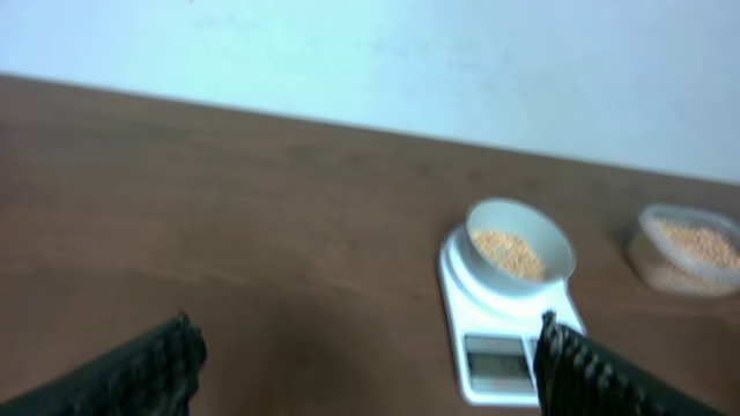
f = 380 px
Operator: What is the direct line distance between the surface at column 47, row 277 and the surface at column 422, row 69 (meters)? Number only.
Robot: 0.547
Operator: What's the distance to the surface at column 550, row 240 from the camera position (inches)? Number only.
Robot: 17.0
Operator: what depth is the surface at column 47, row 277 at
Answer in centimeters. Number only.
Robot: 35.2
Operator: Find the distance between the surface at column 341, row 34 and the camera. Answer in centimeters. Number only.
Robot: 56.3
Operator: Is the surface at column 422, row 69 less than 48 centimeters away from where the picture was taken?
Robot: No.
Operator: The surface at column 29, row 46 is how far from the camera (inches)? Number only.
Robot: 21.9
